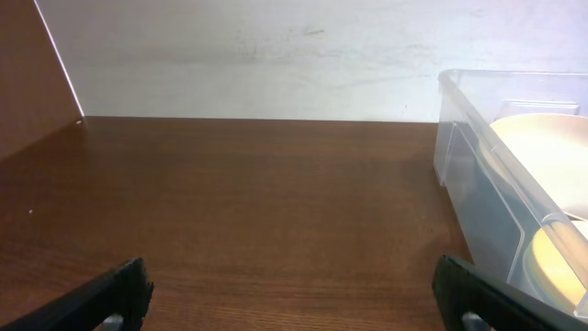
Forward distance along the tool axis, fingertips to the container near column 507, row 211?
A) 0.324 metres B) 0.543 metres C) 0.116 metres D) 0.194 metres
C
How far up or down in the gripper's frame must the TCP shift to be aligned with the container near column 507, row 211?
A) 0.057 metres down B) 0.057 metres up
A
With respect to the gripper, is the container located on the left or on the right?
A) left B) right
B
